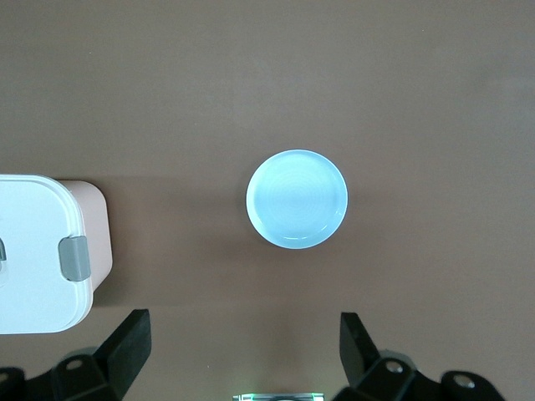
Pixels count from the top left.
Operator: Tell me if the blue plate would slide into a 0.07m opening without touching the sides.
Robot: No.
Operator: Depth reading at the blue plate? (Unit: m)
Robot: 0.597m.
